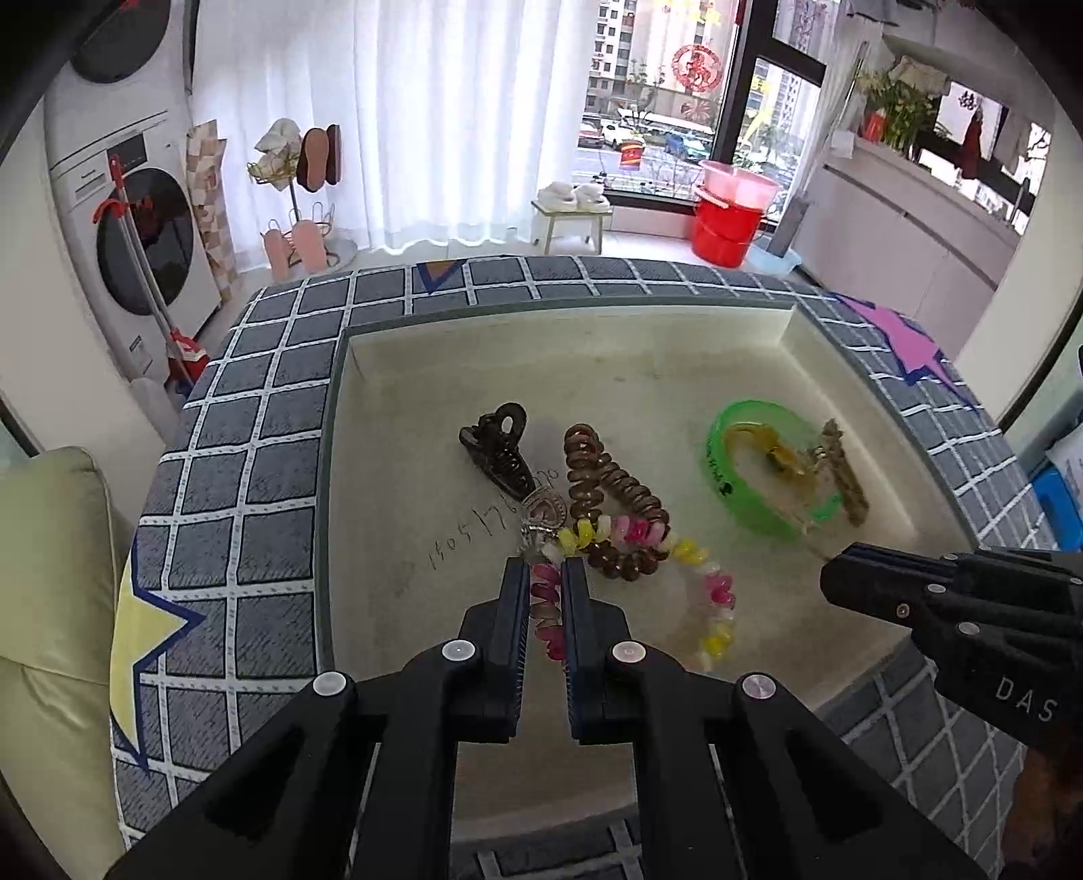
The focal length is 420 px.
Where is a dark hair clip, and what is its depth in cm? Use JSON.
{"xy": [494, 447], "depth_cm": 16.0}
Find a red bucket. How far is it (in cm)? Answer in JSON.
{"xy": [723, 233], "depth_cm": 150.2}
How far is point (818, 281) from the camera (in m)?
1.584
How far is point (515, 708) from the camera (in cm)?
6.9
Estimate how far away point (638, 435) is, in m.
0.193
